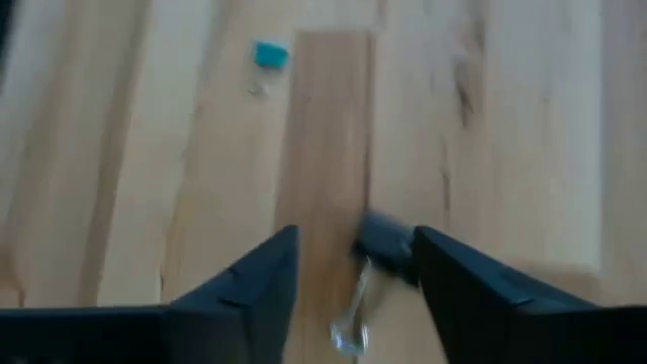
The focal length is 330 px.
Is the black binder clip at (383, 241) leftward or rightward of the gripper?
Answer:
Right
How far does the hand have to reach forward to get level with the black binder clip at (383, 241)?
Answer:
18 millimeters
